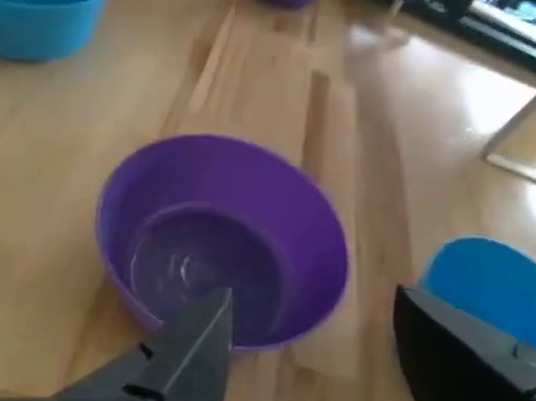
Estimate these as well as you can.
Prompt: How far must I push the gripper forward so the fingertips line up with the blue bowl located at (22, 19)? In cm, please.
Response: roughly 18.6 centimeters

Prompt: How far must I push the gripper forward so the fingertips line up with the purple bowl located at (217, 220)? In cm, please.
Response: roughly 14.8 centimeters

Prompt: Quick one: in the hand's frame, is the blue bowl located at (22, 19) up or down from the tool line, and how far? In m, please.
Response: 0.080 meters up

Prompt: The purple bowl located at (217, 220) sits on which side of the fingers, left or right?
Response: left

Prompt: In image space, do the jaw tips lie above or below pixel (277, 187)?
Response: below

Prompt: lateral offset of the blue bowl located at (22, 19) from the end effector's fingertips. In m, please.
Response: 0.158 meters to the left

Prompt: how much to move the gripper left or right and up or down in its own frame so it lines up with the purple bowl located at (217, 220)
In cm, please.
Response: 4.5 centimeters to the left, then 3.0 centimeters down

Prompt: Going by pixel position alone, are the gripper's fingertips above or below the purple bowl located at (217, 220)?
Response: below

